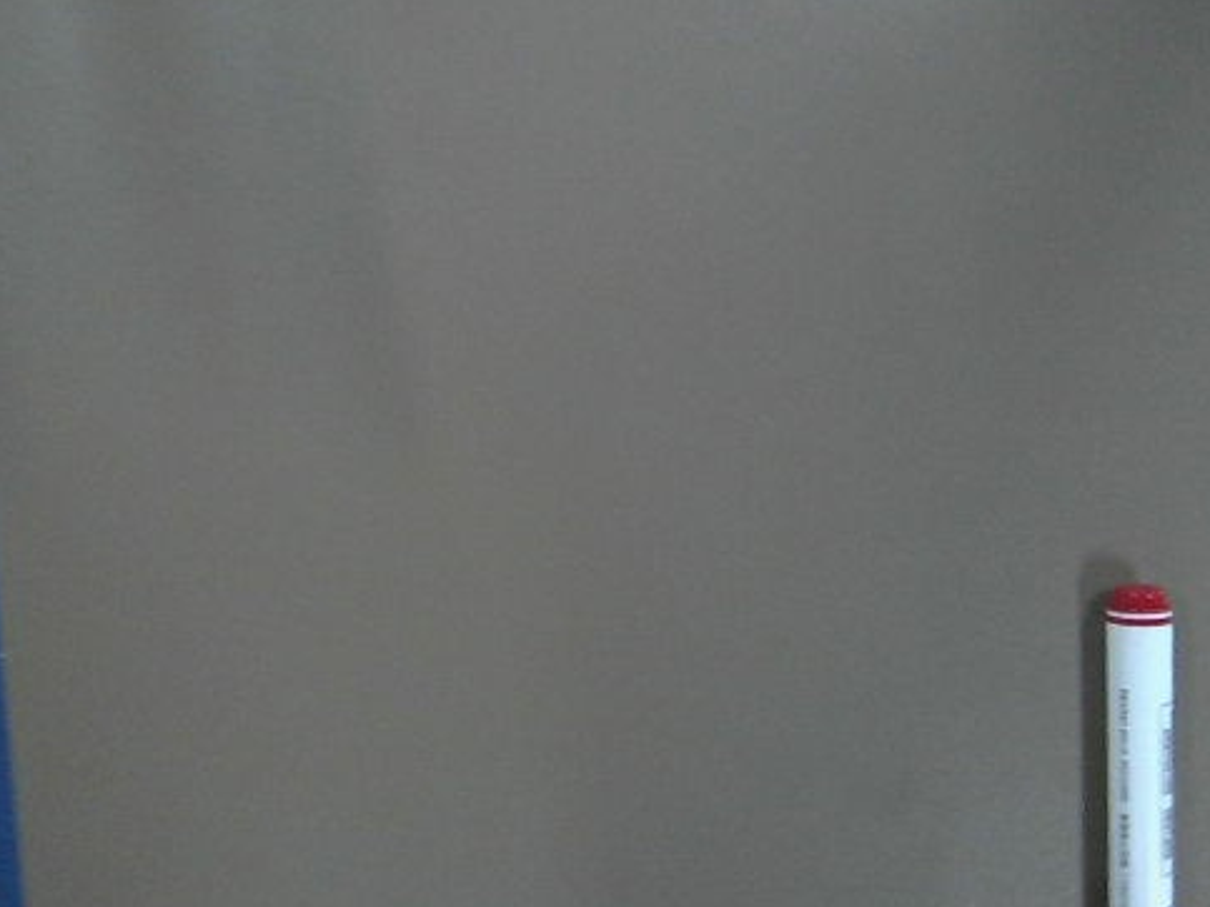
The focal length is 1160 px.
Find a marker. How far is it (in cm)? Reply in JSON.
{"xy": [1138, 607], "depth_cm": 29.9}
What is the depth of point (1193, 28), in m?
0.296
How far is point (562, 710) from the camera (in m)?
0.291
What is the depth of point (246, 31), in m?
0.275
